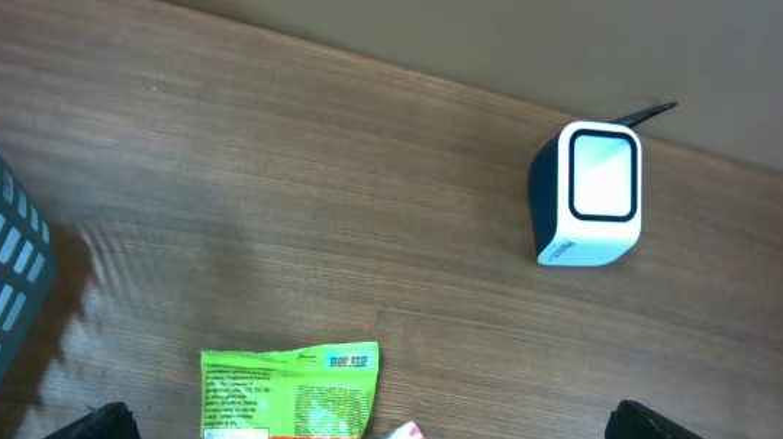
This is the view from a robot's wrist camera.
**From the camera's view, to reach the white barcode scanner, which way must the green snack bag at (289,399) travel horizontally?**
right

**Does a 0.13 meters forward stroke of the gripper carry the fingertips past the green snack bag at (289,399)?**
no

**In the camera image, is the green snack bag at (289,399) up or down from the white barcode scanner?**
down

